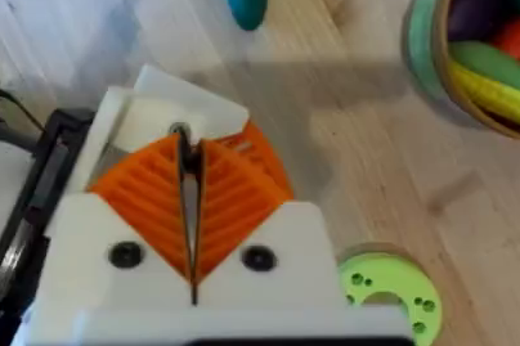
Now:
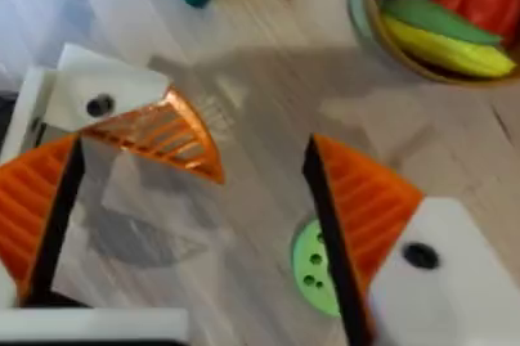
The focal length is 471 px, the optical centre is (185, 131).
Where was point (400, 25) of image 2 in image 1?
[466, 70]
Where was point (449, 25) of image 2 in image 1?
[517, 75]
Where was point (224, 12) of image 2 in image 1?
[273, 36]
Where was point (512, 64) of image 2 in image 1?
out of view
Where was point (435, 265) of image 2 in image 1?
on the gripper
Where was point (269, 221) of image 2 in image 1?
hidden
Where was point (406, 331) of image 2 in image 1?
out of view
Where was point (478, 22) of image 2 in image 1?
out of view
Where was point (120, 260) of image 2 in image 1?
hidden
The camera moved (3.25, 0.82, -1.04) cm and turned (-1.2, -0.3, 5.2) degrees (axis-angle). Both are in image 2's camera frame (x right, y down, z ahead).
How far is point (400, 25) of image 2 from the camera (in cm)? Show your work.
Same point in image 1: (466, 70)
Lens distortion: small
Without the rotation = (466, 70) rotated by (1.2, 0.3, -5.2) degrees = (463, 34)
Shift in x = 463 - 400 = 63 px
Pixels from centre = 463 - 185 = 278 px
Depth = (focal length * move right - pixels from centre * move ahead) / shift = (471 * 3.25 - 278 * (-1.04)) / 63 = (1530.75 - (-289.12)) / 63 = 1819.87 / 63 = 28.9 cm
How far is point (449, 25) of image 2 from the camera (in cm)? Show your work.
Same point in image 1: (517, 75)
Lens distortion: small
Without the rotation = (517, 75) rotated by (1.2, 0.3, -5.2) degrees = (515, 35)
Shift in x = 515 - 449 = 66 px
Pixels from centre = 515 - 185 = 330 px
Depth = (focal length * move right - pixels from centre * move ahead) / shift = (471 * 3.25 - 330 * (-1.04)) / 66 = (1530.75 - (-343.2)) / 66 = 1873.95 / 66 = 28.4 cm
